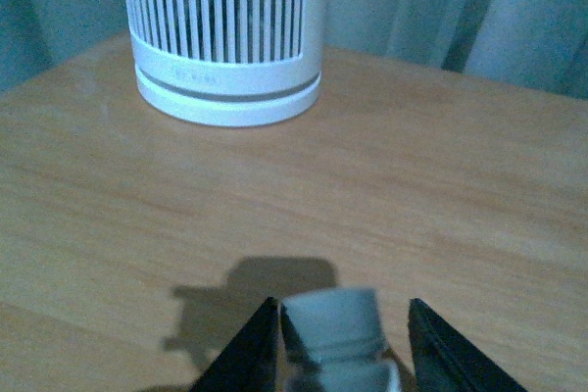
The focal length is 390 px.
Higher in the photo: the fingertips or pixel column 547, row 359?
the fingertips
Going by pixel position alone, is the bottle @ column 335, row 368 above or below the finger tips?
below
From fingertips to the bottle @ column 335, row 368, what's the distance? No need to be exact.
0.02 m
